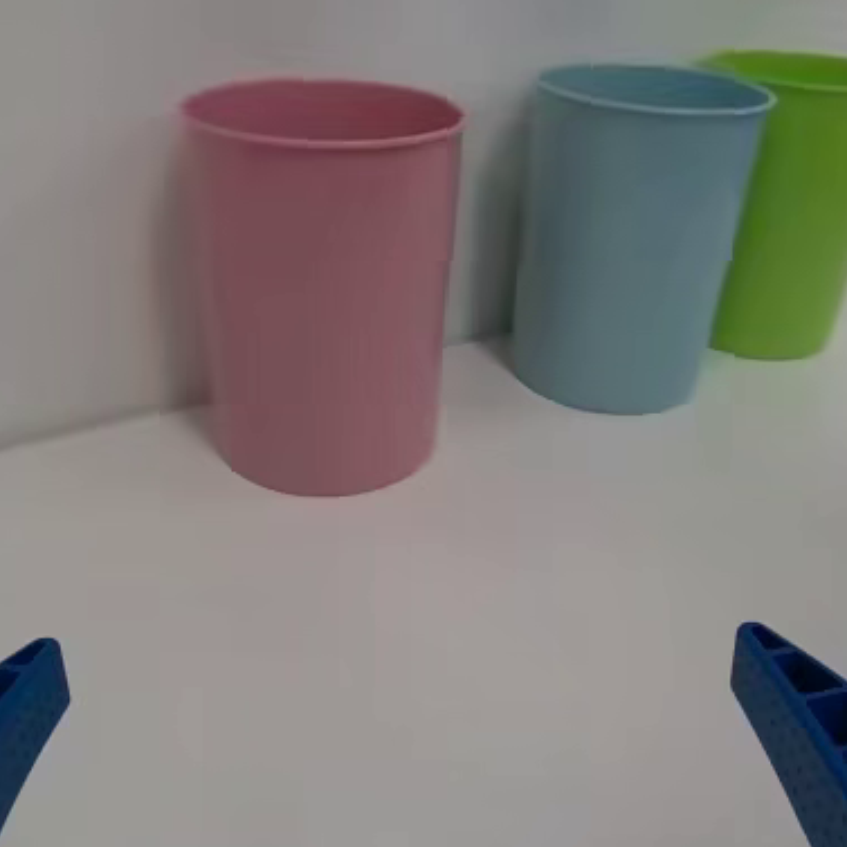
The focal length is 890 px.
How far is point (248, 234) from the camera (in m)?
0.47
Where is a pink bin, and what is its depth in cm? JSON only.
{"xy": [326, 248], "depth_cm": 46.7}
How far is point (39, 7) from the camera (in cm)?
48.1
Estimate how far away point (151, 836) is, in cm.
35.1
